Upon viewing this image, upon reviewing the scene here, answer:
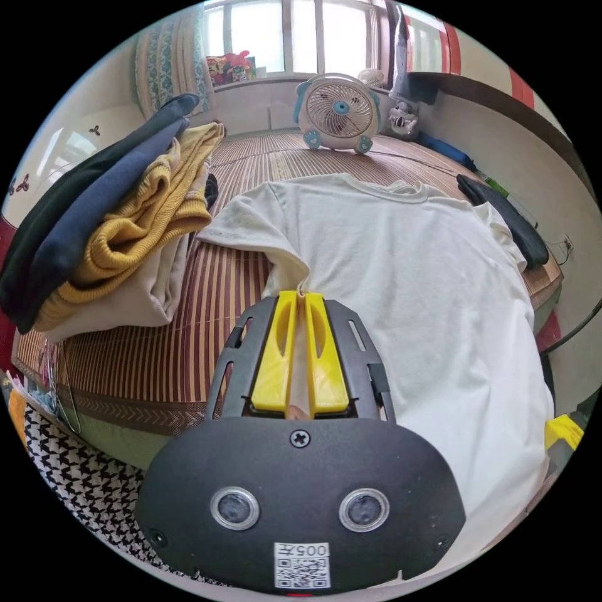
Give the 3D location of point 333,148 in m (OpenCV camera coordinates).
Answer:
(0.107, -0.542, 0.466)

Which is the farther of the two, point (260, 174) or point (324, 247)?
point (260, 174)

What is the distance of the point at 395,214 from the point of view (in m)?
0.25

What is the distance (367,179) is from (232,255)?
1.158 feet

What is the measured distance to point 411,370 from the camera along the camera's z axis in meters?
0.14

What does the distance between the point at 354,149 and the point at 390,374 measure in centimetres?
69.3

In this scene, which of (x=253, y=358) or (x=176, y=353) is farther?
(x=176, y=353)

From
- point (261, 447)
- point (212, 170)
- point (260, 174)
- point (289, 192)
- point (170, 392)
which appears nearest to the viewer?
point (261, 447)

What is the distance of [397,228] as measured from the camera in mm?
228

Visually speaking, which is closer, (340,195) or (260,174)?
(340,195)

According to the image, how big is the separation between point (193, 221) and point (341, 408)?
17.4 centimetres

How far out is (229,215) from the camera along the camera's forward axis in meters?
0.23

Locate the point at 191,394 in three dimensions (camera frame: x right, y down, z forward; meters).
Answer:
(-0.099, 0.080, 0.127)

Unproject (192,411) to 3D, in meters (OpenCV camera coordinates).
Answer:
(-0.097, 0.094, 0.120)

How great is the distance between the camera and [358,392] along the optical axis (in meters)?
0.07

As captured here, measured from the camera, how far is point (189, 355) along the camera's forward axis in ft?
0.47

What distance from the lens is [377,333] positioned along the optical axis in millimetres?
154

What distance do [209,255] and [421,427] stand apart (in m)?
0.30

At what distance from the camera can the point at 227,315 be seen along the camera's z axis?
0.527 ft

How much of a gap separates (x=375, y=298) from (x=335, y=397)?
13.1cm

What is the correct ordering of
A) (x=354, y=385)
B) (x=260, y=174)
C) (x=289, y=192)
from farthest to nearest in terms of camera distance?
(x=260, y=174), (x=289, y=192), (x=354, y=385)

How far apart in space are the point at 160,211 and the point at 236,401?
0.501 feet

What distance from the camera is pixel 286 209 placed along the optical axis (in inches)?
9.13
